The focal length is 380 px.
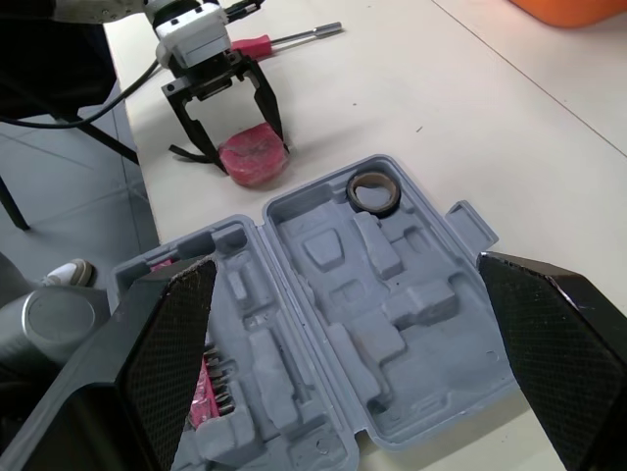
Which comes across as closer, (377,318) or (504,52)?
(377,318)

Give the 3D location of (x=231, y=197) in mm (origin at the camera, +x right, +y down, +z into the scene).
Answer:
(-76, -35, 350)

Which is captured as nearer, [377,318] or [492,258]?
[492,258]

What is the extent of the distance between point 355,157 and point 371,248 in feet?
0.36

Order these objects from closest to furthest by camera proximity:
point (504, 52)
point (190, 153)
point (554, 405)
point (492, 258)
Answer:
point (554, 405), point (492, 258), point (190, 153), point (504, 52)

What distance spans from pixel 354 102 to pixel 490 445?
0.33 m

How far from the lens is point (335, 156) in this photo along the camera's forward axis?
36.4 centimetres

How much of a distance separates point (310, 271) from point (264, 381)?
0.09 m

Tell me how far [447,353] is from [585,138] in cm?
25.6

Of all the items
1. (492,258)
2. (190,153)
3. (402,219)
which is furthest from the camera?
(190,153)

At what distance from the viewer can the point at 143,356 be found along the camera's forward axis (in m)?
0.06

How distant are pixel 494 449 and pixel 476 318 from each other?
0.262 feet

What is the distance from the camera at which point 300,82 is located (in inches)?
16.79

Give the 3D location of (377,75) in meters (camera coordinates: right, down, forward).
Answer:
(0.069, -0.179, 0.425)

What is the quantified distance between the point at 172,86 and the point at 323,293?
217 millimetres

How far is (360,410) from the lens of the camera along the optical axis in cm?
22.6

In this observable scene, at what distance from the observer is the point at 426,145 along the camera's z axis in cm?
36.2

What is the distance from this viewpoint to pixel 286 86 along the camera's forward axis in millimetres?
425

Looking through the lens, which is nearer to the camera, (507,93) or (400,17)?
(507,93)

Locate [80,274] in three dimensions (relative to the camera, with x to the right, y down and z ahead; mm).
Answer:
(-748, 120, 1219)

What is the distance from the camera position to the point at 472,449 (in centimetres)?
22.7

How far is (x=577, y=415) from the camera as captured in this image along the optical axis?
0.07 m

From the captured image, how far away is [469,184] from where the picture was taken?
1.094 ft
